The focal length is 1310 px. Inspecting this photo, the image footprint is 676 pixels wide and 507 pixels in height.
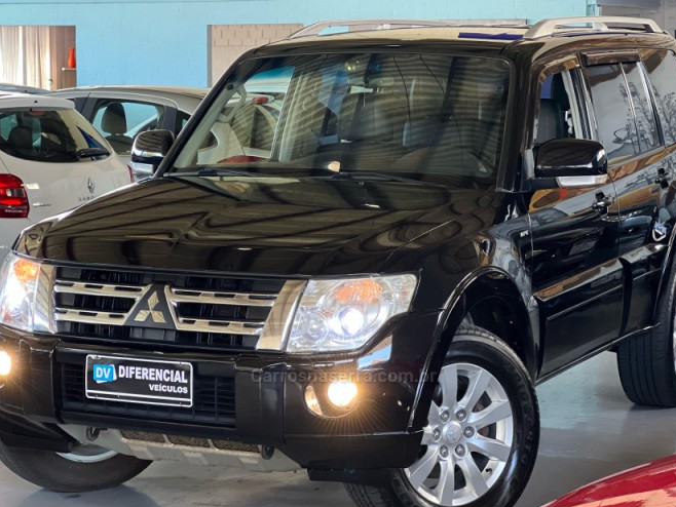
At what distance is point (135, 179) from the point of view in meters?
7.97

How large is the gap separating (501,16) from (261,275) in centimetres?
1169

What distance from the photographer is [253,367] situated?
3791 millimetres

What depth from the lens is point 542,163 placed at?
452 centimetres

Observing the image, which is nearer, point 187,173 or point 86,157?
point 187,173

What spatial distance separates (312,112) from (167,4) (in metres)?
12.2

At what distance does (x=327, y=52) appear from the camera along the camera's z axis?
5166mm

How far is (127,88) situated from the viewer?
10224 mm

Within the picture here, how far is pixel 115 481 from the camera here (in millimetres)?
4875

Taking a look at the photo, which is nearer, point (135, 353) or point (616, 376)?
point (135, 353)

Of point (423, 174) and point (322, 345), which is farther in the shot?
point (423, 174)

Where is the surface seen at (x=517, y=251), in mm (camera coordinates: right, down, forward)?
(608, -5, 4450)

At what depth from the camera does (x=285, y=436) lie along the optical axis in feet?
12.5

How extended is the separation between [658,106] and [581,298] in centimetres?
139

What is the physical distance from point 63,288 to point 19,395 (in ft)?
1.19

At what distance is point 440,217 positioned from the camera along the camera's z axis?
13.9ft

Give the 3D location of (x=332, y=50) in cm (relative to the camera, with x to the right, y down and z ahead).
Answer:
(-2, -80, 515)

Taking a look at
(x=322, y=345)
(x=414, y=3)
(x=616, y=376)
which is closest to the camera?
(x=322, y=345)

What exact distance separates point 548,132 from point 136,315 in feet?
6.06

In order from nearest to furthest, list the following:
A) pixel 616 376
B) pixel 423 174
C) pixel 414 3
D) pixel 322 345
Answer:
pixel 322 345 < pixel 423 174 < pixel 616 376 < pixel 414 3

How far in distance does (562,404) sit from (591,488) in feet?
11.9

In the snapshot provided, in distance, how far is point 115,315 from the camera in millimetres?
4017

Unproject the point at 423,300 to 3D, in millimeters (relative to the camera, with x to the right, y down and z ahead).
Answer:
(256, 140, 3924)
